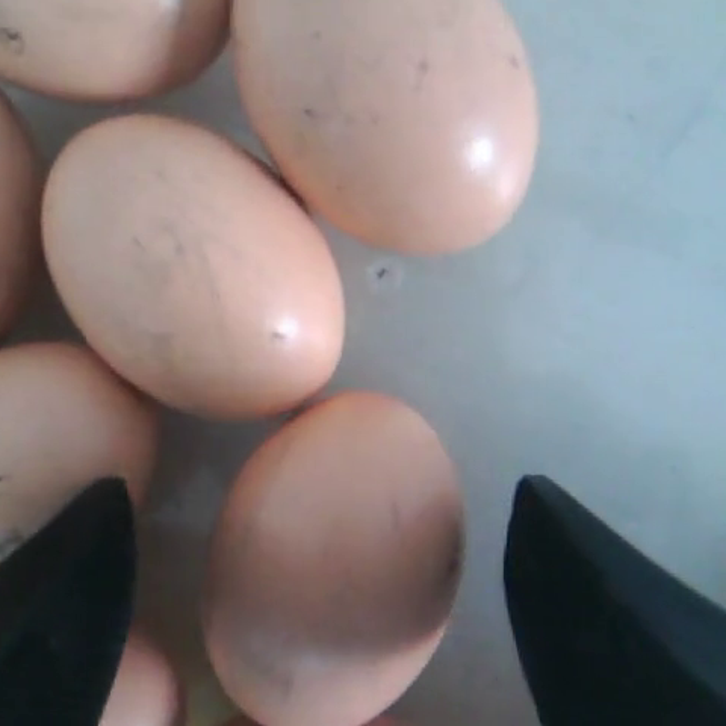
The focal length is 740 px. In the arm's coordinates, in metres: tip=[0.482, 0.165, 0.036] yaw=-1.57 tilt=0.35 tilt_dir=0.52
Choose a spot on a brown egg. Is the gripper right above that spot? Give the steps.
Brown egg: at (335, 560)
Where the gripper would land: (322, 530)
Gap right in the picture: about 0.004 m
Gap up in the picture: about 0.000 m
Picture right, in the arm's axes = (cos(yaw), sin(yaw)) = (cos(-1.57), sin(-1.57)) = (0.001, -1.000)
Picture up, in the arm's axes = (-sin(yaw), cos(yaw)) = (1.000, 0.001)
Move = gap right * picture right + gap up * picture up = 0.004 * (0.001, -1.000) + 0.000 * (1.000, 0.001) = (0.000, -0.004) m
Goal = tip + move = (0.482, 0.165) + (0.000, -0.004) = (0.482, 0.161) m
Length of the move = sqrt(0.000^2 + (-0.004)^2) = 0.004 m
Lined up (within 0.02 m)? 0.004 < 0.02, so yes
